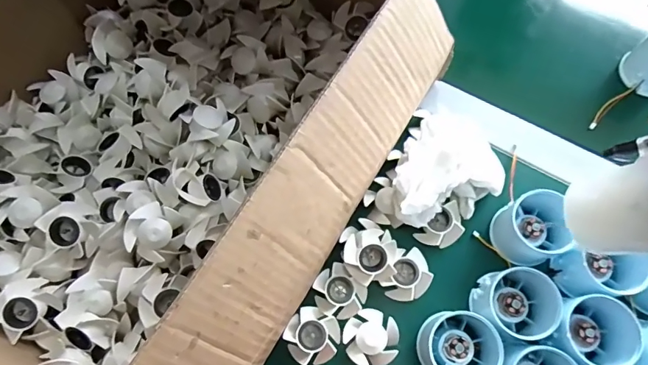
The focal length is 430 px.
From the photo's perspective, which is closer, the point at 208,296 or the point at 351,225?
the point at 208,296

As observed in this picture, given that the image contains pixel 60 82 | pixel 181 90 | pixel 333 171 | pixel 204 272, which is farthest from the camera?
pixel 60 82

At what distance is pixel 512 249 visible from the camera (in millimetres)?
373

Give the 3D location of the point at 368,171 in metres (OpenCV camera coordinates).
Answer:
(0.035, -0.009, 0.339)

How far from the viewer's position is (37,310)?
12.42 inches

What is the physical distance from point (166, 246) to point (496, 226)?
11.00 inches

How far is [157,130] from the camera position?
1.254 ft

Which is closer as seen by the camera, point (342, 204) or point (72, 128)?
point (342, 204)

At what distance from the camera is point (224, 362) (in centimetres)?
28.0

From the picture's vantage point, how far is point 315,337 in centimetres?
35.0

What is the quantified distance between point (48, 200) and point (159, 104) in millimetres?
119

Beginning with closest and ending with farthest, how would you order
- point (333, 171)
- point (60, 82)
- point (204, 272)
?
1. point (204, 272)
2. point (333, 171)
3. point (60, 82)

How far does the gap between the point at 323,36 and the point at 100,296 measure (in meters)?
0.295

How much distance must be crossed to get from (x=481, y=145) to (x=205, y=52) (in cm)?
26.6

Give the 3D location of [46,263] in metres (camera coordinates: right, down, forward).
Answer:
(-0.215, 0.063, 0.334)

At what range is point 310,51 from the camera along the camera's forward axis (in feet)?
1.359

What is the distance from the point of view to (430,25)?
35.7cm

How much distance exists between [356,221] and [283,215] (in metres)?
0.105

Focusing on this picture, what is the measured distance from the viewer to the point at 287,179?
0.949 feet

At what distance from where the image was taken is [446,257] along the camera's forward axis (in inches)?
14.95

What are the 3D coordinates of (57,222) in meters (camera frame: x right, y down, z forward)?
(-0.205, 0.031, 0.331)

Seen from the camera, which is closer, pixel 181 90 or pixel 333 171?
pixel 333 171
